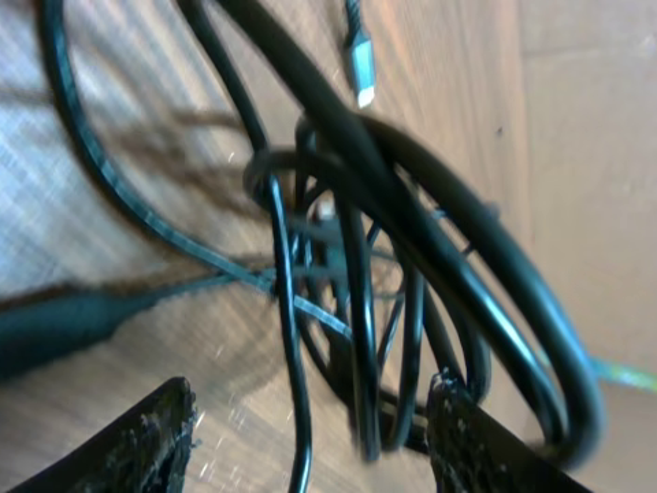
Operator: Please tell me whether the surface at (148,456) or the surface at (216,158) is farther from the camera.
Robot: the surface at (216,158)
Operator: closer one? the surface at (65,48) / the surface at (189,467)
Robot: the surface at (65,48)
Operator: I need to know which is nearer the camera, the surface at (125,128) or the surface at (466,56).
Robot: the surface at (125,128)
